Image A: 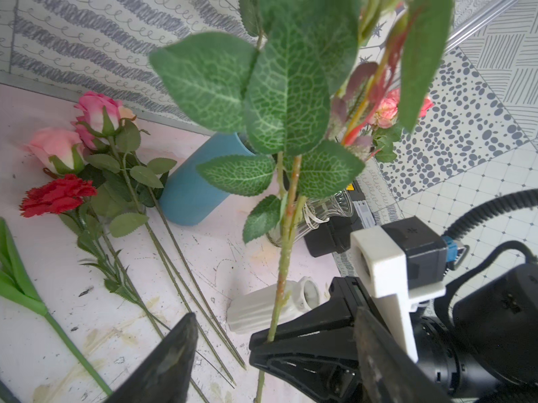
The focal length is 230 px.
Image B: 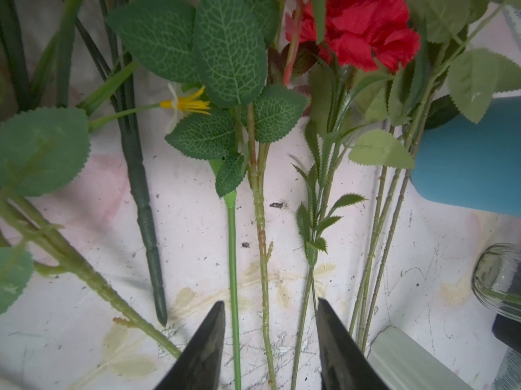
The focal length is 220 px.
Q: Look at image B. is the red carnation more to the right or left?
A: right
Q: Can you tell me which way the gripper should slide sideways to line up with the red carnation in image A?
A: left
